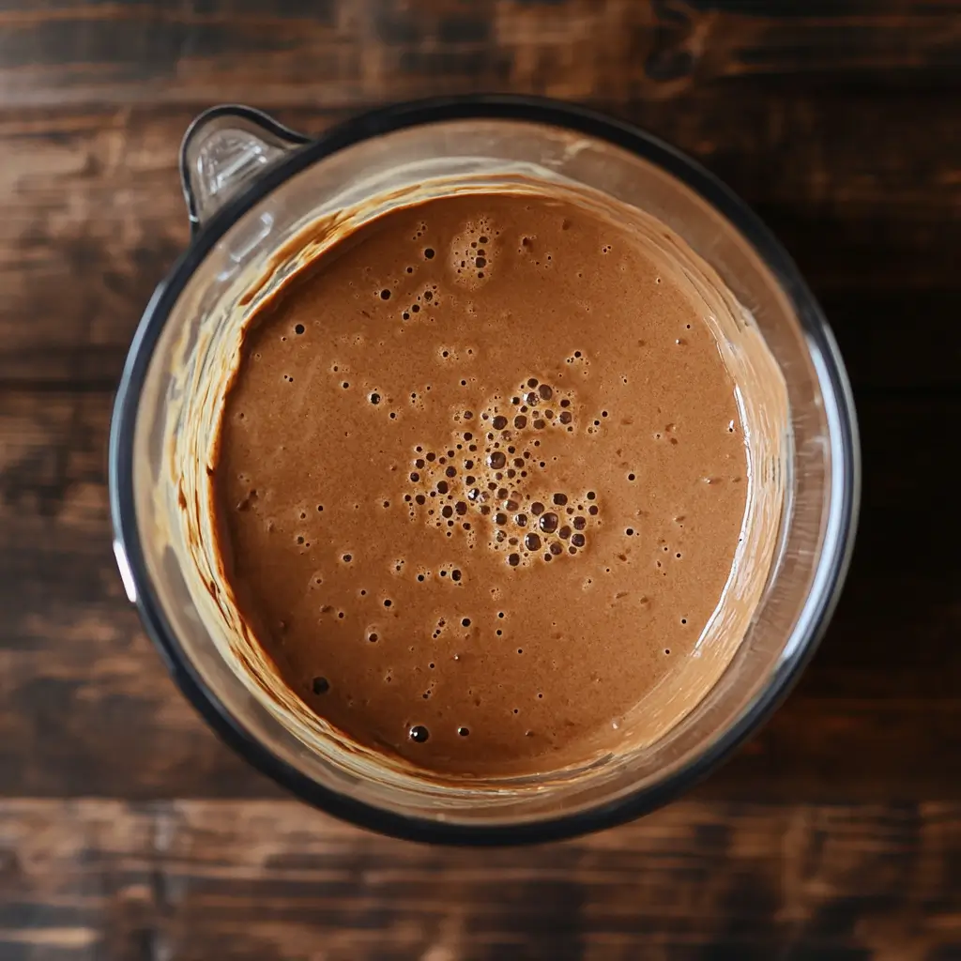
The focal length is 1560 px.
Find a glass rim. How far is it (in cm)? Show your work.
Pixel: (823, 366)
Edges: (114, 522), (851, 412)
Span in pixels = √((851 - 114)² + (522 - 412)²) = 745 px
True span ≈ 14.8 cm
Distance = focal length · true span / span in pixels = 1560 · 14.8 / 745 = 31.0 cm
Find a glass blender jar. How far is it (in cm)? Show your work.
Pixel: (374, 176)
Edges: (185, 189), (772, 708)
Span in pixels = √((772 - 185)² + (708 - 189)²) = 784 px
True span ≈ 16.0 cm
Distance = focal length · true span / span in pixels = 1560 · 16.0 / 784 = 31.8 cm
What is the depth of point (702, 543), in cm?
34.8
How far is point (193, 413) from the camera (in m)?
0.340
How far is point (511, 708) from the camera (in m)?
0.350
